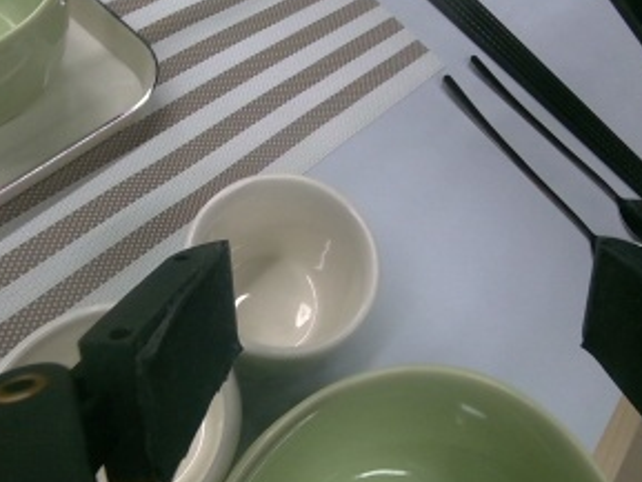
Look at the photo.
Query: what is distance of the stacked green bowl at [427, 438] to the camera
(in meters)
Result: 0.162
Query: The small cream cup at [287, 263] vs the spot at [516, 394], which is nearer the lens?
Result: spot at [516, 394]
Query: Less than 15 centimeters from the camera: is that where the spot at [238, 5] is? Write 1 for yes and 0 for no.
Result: 0
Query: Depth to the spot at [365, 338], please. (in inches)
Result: 8.7
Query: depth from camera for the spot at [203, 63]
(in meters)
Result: 0.262
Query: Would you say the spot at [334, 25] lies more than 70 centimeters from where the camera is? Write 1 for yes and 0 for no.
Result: 0
